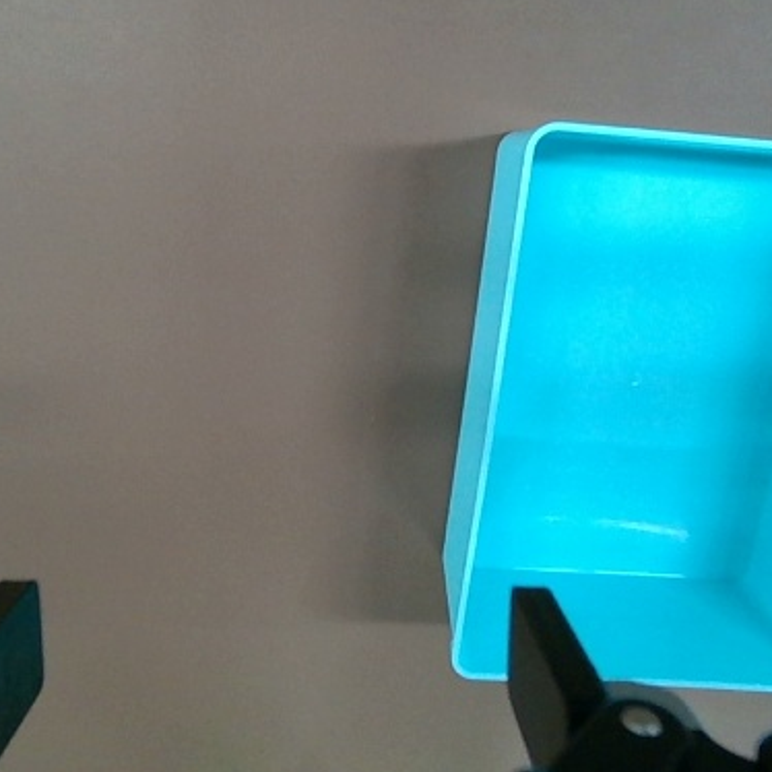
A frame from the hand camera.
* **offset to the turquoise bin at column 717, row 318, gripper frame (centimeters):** 26 right, then 1 up, then 36 forward
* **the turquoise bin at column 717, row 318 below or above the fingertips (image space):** above
